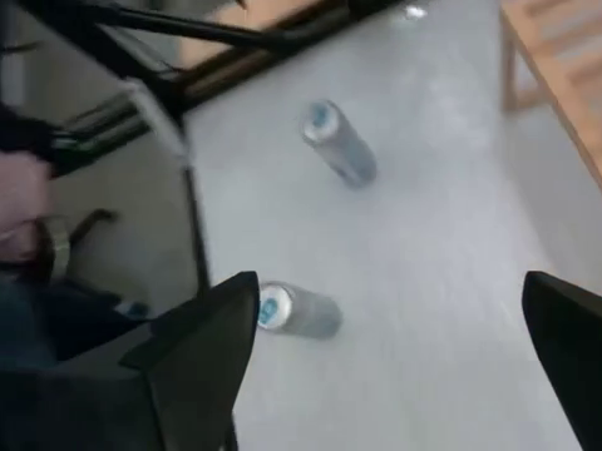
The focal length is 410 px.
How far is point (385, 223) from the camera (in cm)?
53.1
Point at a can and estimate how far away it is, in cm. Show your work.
Pixel: (300, 313)
Edge pixels: (296, 334), (303, 290)
Size in the image = sqrt((303 - 296)**2 + (334 - 290)**2) = 45 px
Real size ~ 4.5 cm
Depth = focal length * real size / size in the image = 410 * 4.5 / 45 = 41.0 cm
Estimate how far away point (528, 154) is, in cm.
49.5
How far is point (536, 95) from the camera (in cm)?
50.4
